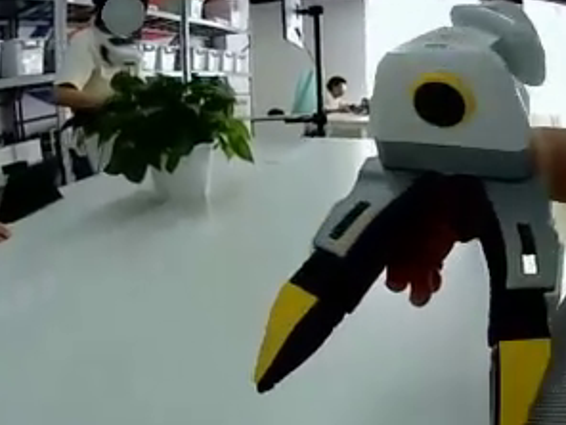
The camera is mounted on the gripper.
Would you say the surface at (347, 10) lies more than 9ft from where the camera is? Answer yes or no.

yes

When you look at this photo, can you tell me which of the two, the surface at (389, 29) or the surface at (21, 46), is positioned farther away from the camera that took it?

The farther one is the surface at (389, 29).

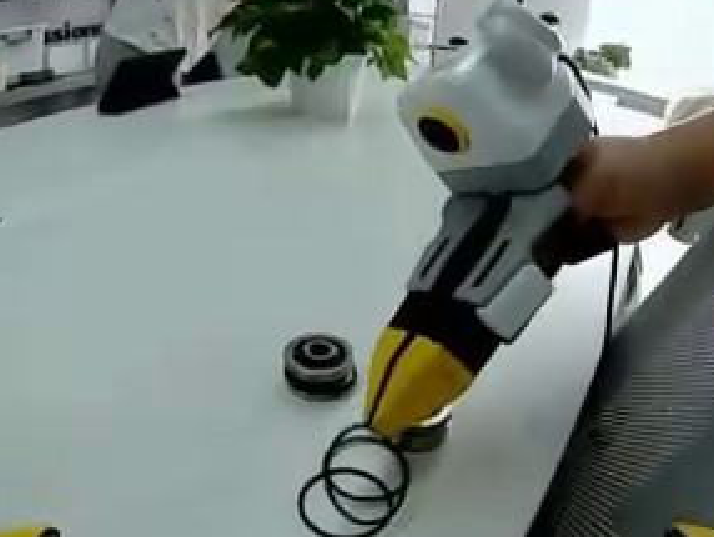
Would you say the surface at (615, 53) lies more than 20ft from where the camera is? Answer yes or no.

no

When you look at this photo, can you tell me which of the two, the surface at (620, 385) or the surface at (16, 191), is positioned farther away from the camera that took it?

The farther one is the surface at (16, 191).

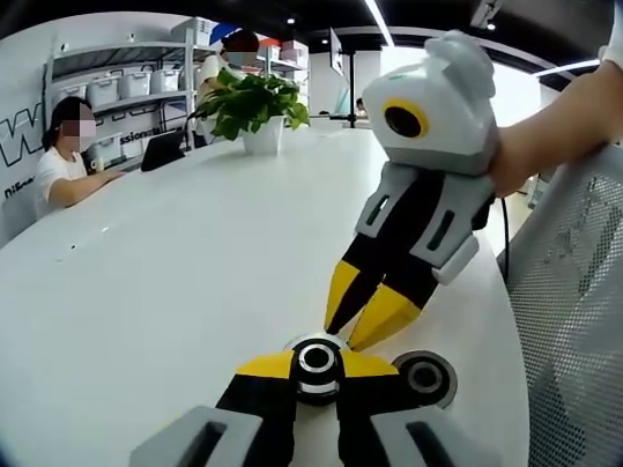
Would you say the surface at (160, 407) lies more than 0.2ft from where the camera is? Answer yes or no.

yes

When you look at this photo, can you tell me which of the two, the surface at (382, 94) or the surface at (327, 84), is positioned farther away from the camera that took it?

The farther one is the surface at (327, 84).

